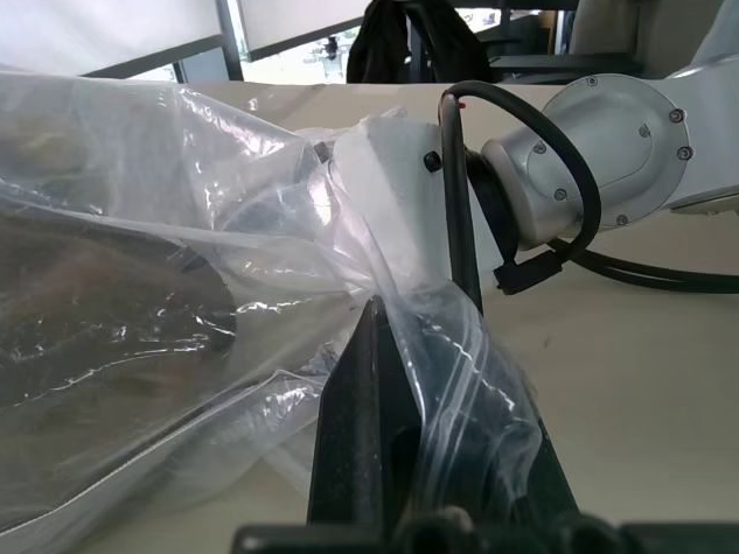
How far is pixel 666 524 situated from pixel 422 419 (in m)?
0.031

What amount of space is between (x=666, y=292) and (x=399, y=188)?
0.199 metres

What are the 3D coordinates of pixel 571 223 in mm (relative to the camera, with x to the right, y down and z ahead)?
(79, -21, 178)

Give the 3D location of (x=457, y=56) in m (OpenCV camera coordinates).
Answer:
(0.200, -0.506, 1.042)

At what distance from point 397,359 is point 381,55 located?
3.714ft

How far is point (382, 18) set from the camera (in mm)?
1038

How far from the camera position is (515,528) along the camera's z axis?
49 mm

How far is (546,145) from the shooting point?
0.549 ft

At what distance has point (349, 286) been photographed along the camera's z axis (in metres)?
0.124

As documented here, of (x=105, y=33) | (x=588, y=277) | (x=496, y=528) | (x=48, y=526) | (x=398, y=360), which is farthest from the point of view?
(x=105, y=33)

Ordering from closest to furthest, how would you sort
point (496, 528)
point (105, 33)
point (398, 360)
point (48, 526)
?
point (496, 528), point (398, 360), point (48, 526), point (105, 33)

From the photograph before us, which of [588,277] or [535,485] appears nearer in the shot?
[535,485]

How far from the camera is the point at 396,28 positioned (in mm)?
1058

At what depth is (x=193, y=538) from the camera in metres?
0.154

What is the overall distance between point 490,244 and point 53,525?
174mm

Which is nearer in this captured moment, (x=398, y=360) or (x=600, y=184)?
(x=398, y=360)

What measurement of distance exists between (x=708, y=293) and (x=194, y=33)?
1.180 metres

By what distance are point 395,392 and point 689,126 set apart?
0.183m

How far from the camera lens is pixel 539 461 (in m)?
0.064

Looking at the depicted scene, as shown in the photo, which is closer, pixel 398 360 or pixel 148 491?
pixel 398 360

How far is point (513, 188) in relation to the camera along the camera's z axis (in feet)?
0.561

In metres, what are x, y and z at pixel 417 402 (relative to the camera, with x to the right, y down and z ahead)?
(0.007, 0.019, 0.068)

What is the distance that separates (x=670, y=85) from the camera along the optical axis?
0.581ft
